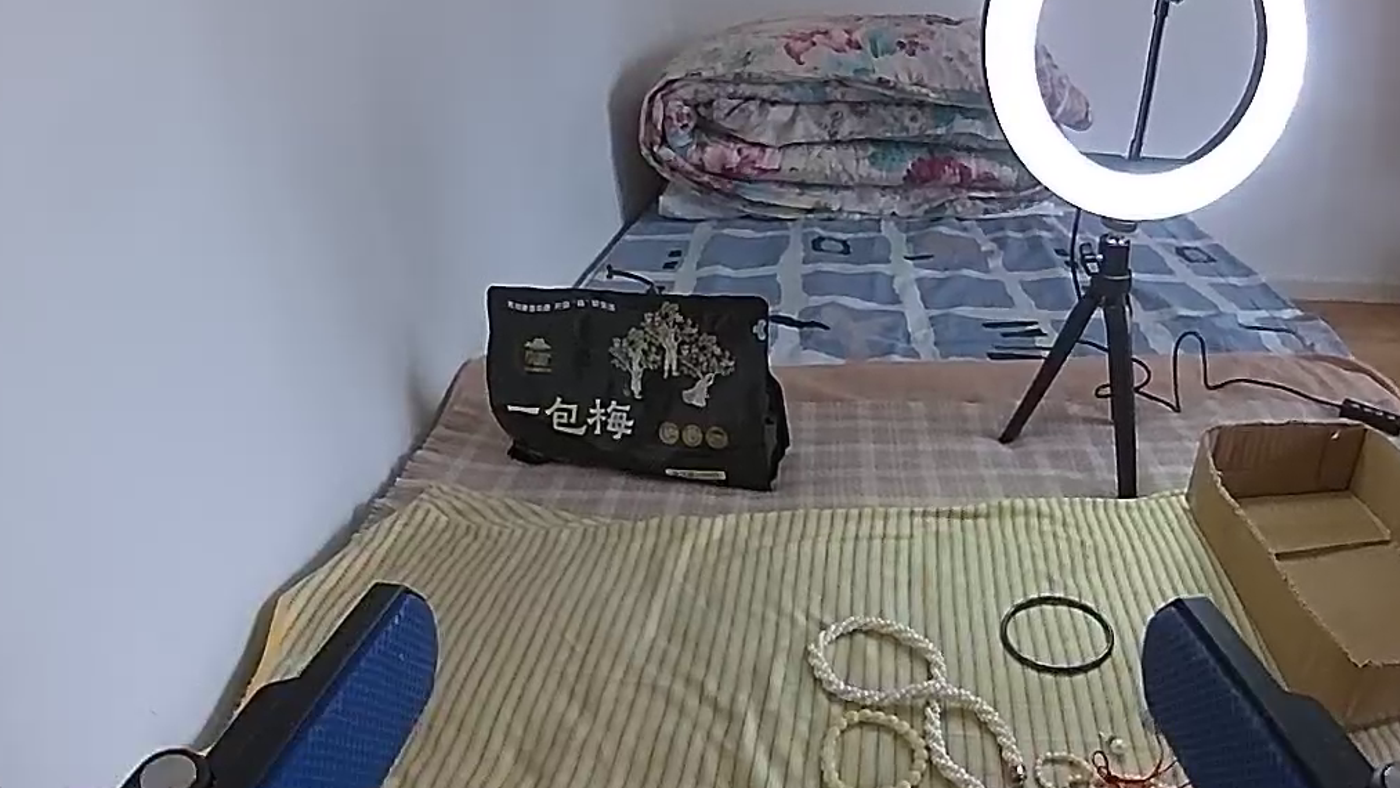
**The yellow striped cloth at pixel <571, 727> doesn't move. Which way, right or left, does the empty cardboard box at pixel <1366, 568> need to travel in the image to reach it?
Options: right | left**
left

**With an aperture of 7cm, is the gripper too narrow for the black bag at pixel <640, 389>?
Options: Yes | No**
Yes

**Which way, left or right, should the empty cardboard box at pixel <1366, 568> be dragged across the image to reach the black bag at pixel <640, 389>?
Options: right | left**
left

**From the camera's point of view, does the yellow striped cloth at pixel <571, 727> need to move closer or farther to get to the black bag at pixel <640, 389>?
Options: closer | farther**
farther

